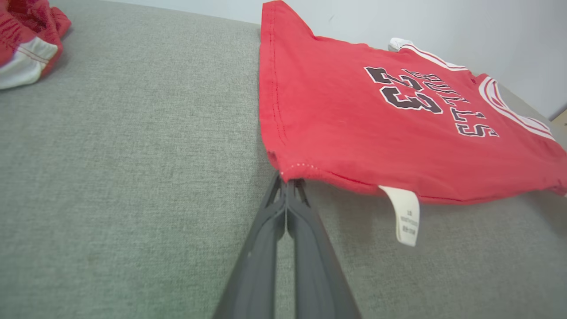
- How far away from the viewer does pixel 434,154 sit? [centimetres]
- About 21.0 cm from the camera.
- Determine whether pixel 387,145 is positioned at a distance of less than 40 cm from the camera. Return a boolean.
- True
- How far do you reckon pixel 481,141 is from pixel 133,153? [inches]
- I get 13.8 in.
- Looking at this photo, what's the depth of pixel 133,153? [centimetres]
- That's 14.1 cm.
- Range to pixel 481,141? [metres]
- Depth: 0.248 m.
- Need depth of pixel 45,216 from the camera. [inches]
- I'd say 4.4 in.
